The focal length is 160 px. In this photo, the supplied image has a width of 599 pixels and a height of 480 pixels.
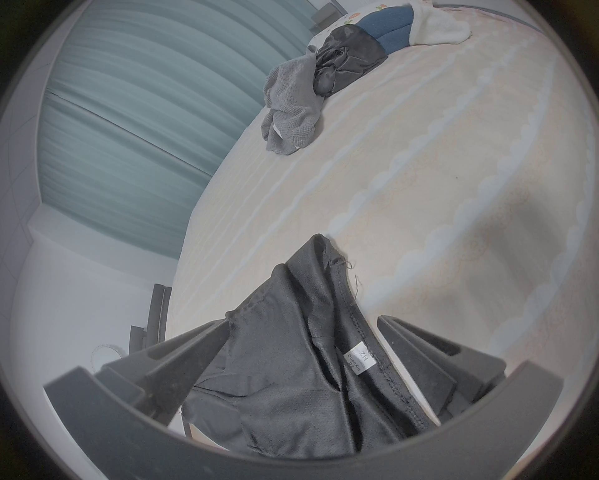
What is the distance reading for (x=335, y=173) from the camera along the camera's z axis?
0.598 ft

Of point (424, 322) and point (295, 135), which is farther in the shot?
point (295, 135)

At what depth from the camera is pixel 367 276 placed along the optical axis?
0.394ft

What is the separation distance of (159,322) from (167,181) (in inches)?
68.07

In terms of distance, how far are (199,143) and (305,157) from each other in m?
1.425

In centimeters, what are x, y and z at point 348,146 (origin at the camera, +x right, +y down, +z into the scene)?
(6.2, -11.8, 18.2)

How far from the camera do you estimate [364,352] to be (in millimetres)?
99

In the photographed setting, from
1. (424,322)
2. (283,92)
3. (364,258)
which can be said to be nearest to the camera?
(424,322)

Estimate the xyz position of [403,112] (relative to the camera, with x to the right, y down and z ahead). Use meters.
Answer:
(0.121, -0.149, 0.137)

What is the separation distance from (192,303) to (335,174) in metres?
0.513

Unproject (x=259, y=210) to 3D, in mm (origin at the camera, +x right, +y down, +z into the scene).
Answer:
(-72, -53, 286)

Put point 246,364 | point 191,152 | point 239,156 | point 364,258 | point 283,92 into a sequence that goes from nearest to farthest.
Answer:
1. point 364,258
2. point 246,364
3. point 283,92
4. point 239,156
5. point 191,152

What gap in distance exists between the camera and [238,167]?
0.562 m

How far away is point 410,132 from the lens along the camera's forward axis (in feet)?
0.413

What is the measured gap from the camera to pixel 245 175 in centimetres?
44.7

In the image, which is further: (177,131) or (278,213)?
(177,131)

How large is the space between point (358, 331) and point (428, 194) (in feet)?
0.385

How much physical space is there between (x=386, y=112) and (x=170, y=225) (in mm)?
2241

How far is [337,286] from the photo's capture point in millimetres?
127

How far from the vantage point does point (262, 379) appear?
13.7cm

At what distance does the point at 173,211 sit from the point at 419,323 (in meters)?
2.110

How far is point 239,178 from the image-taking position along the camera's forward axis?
476 millimetres

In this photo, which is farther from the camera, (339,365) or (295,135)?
(295,135)
